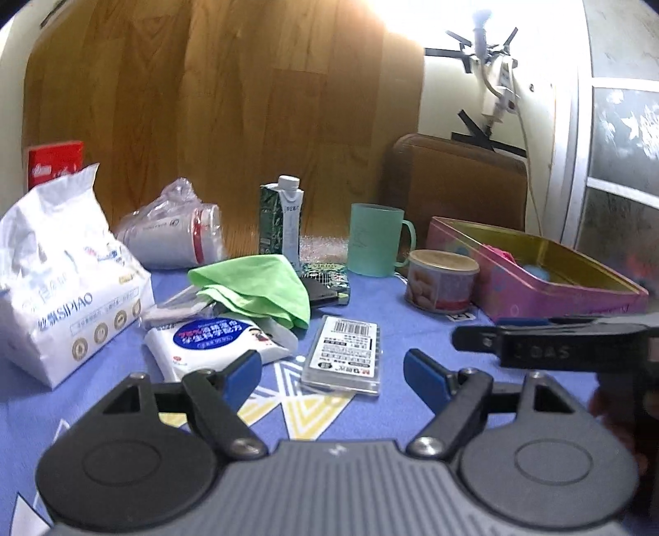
What distance separates the point at (154, 153) from the camera? A rough figure will do. Reply in plain English. -> Depth: 40cm.
Between the brown chair seen at (457, 177) and the point at (570, 159), what's the distance? A rough figure will do. Reply in plain English. -> Roughly 38cm.
From the camera, how far is the bagged cup seen at (173, 235)? A rough figure will do. Reply in plain English. -> About 36cm.
From where the camera sits, does the green mug seen at (375, 239) lie nearer than the flat barcode box seen at (344, 355)? (yes/no) -> No
At what distance from the camera does the round can seen at (441, 280) appear? A rough figure will do. Reply in plain English. -> Its depth is about 32cm.
What's the range from the camera to the green cloth seen at (255, 289)? A rough figure will do. Reply in plain English. -> The depth is 26cm.
Along the viewing direction, how far away is the point at (215, 55)? A rough figure will do. Reply in plain English. -> Roughly 35cm.
